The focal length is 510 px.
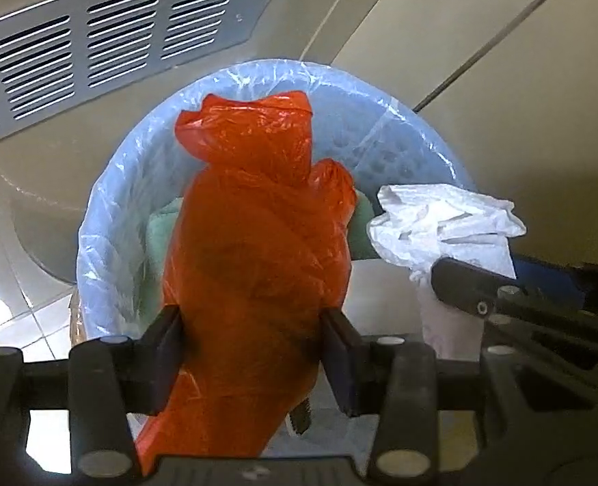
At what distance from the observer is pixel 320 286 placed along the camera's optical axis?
0.144 metres

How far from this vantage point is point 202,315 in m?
0.137

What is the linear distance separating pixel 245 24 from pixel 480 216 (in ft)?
0.567

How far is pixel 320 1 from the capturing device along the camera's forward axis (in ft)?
0.988

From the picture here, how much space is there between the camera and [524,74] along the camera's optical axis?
10.95 inches

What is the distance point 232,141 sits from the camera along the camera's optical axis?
151 mm

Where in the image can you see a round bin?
[104, 206]

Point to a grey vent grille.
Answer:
(29, 62)

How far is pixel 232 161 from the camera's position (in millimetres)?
150

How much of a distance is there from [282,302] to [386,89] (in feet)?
0.958

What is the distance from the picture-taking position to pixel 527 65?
27.2 cm

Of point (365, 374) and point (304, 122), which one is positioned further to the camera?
point (304, 122)

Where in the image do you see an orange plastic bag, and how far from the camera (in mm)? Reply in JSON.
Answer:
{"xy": [260, 254], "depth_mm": 141}

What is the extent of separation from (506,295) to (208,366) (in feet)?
0.360

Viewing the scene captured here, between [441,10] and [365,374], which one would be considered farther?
[441,10]

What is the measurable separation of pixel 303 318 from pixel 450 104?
10.08 inches

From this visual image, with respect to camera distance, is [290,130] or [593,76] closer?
[290,130]

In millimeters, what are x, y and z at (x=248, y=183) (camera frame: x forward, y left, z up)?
(147, 15, 17)

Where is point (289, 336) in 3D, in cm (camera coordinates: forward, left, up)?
(13.9, 0.2, -2.6)

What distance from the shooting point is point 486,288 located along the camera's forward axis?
7.57 inches
